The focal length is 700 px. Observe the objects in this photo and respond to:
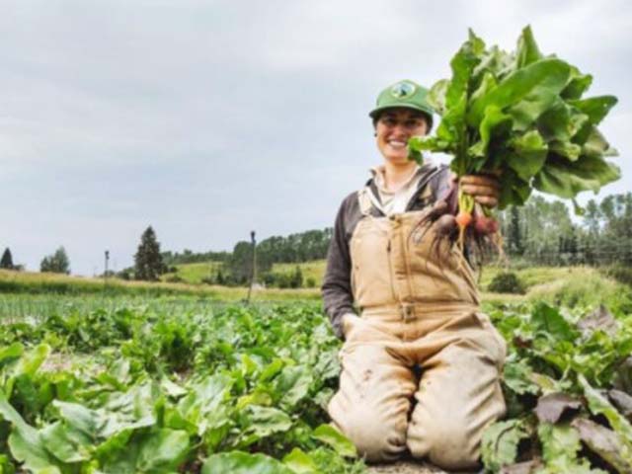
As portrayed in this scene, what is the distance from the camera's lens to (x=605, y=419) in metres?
3.20

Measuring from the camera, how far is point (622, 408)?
10.3 ft

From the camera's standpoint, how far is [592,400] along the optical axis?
2.96 m

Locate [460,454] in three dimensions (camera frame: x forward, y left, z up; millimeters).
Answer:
(3279, -680, -1024)

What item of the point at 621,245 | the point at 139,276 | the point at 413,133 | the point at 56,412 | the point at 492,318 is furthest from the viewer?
the point at 139,276

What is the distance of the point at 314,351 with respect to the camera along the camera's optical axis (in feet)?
14.7

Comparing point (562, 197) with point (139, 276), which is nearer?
point (562, 197)

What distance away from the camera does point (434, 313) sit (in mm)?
3648

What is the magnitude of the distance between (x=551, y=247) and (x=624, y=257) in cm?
2006

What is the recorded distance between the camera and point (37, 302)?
10961mm

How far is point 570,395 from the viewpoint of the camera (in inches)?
124

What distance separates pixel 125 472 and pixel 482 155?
1792 millimetres

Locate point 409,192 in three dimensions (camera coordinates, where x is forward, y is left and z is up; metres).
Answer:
(3.90, -0.52, 0.25)

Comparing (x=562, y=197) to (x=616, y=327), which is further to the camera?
(x=616, y=327)

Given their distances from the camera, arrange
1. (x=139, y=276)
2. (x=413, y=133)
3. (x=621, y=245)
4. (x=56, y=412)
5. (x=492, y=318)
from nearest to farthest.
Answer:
(x=56, y=412), (x=413, y=133), (x=492, y=318), (x=621, y=245), (x=139, y=276)

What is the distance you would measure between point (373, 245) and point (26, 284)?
34047 millimetres

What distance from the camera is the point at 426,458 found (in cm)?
345

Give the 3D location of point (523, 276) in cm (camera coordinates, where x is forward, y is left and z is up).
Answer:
(3231, -963, -185)

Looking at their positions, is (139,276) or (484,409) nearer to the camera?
(484,409)

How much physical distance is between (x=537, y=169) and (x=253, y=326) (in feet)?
13.8

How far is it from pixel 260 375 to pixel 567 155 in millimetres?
1807

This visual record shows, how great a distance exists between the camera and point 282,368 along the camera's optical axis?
3.64m

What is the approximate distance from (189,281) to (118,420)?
5099 cm
